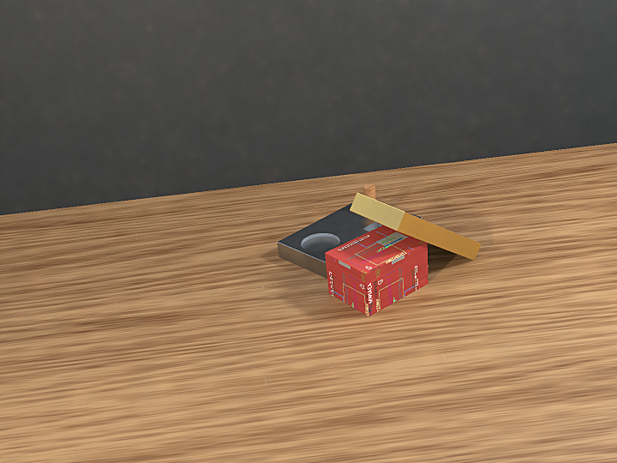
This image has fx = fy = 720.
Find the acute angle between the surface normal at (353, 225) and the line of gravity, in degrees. 0
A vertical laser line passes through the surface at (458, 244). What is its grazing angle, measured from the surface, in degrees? 0
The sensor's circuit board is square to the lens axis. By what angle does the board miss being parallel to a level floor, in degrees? 63
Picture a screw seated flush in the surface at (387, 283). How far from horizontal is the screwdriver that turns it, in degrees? 0
